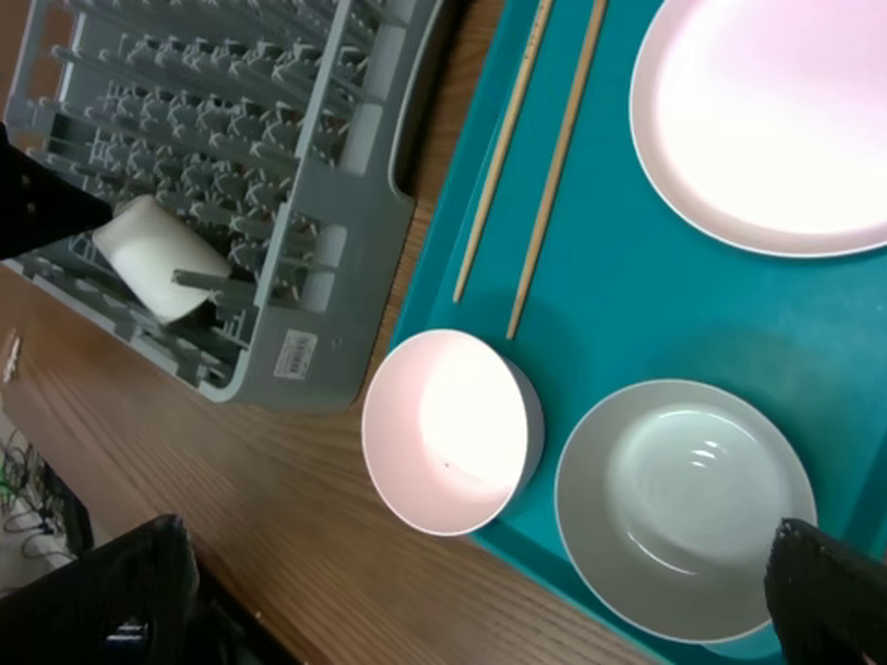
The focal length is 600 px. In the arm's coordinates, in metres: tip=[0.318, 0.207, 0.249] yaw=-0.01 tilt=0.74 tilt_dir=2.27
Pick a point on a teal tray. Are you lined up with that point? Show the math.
Teal tray: at (838, 338)
Where the gripper would land if lowered straight down: (727, 447)
Error right in the image ≈ 0.052 m
Error up in the image ≈ 0.054 m
Image right, in the arm's axes = (cos(yaw), sin(yaw)) = (cos(-0.01), sin(-0.01)) = (1.000, -0.010)
Image up, in the arm's axes = (-sin(yaw), cos(yaw)) = (0.010, 1.000)
Move = error right * image right + error up * image up = 0.052 * (1.000, -0.010) + 0.054 * (0.010, 1.000) = (0.053, 0.053) m
Target = tip + move = (0.318, 0.207) + (0.053, 0.053) = (0.371, 0.260) m
Length of the move = sqrt(0.053^2 + 0.053^2) = 0.075 m
Lined up (within 0.02 m)? 0.075 >= 0.02, so no
